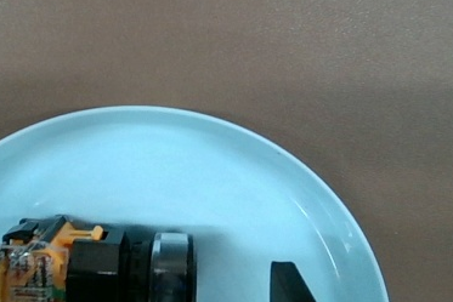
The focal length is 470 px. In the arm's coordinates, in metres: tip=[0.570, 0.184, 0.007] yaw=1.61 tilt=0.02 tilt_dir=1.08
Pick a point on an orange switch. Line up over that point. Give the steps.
Orange switch: at (89, 285)
Going straight down, the gripper lands at: (134, 273)
Offset right in the picture ≈ -0.013 m
Offset up in the picture ≈ 0.006 m (measured parallel to the ground, though from here the point appears below the landing spot)
Picture right, in the arm's axes = (cos(yaw), sin(yaw)) = (cos(1.61), sin(1.61)) = (-0.039, 0.999)
Picture up, in the arm's axes = (-sin(yaw), cos(yaw)) = (-0.999, -0.039)
Move = offset right · picture right + offset up · picture up = -0.013 · (-0.039, 0.999) + 0.006 · (-0.999, -0.039) = (-0.005, -0.013) m
Goal = tip + move = (0.570, 0.184) + (-0.005, -0.013) = (0.565, 0.171) m
Distance to move = √((-0.005)² + (-0.013)²) = 0.014 m
Already lined up (within 0.02 m)? 0.014 < 0.02, so yes
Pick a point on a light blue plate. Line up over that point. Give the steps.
Light blue plate: at (135, 152)
Going straight down, the gripper lands at: (134, 273)
Offset right in the picture ≈ 0.002 m
Offset up in the picture ≈ 0.041 m
Picture right, in the arm's axes = (cos(yaw), sin(yaw)) = (cos(1.61), sin(1.61)) = (-0.039, 0.999)
Picture up, in the arm's axes = (-sin(yaw), cos(yaw)) = (-0.999, -0.039)
Move = offset right · picture right + offset up · picture up = 0.002 · (-0.039, 0.999) + 0.041 · (-0.999, -0.039) = (-0.041, 0.000) m
Goal = tip + move = (0.570, 0.184) + (-0.041, 0.000) = (0.529, 0.184) m
Distance to move = √((-0.041)² + 0.000²) = 0.041 m
Already lined up (within 0.02 m)? 0.041 ≥ 0.02, so no
